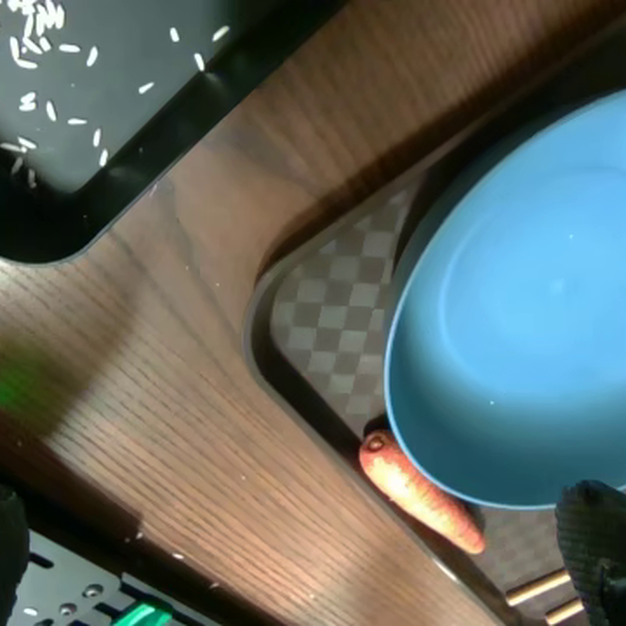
To be level with the black tray near (33, 226), the gripper must still advance 120 mm.
Getting the TCP in line with the black tray near (33, 226) takes 88 mm left and 13 mm up.
Taken left-right from the claw, the small pale blue bowl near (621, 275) is located 161 mm right.
The along-axis distance from the fingertips to the small pale blue bowl works out to 181 mm.
